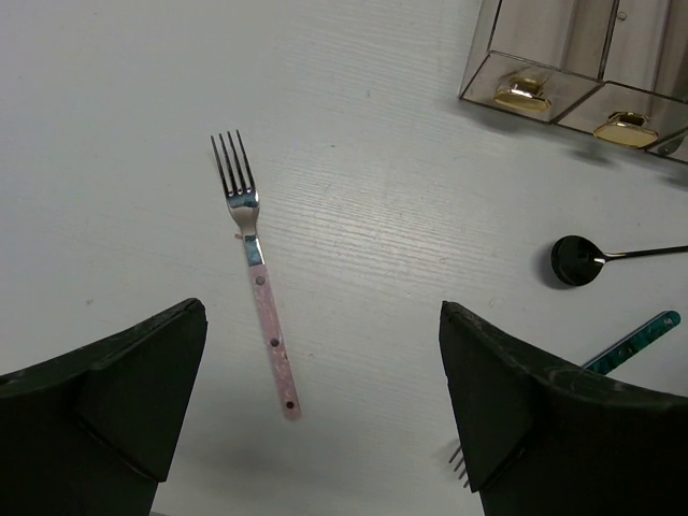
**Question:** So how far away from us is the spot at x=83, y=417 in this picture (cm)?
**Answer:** 8.0 cm

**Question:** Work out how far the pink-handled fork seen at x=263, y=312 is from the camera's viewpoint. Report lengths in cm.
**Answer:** 30.8 cm

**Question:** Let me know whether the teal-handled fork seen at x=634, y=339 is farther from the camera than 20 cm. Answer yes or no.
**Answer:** yes

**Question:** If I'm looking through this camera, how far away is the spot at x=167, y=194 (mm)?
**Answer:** 324 mm

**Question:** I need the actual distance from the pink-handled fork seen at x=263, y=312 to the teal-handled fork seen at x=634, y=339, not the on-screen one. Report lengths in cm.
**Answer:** 28.0 cm

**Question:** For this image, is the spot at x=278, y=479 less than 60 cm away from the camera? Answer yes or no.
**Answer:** yes

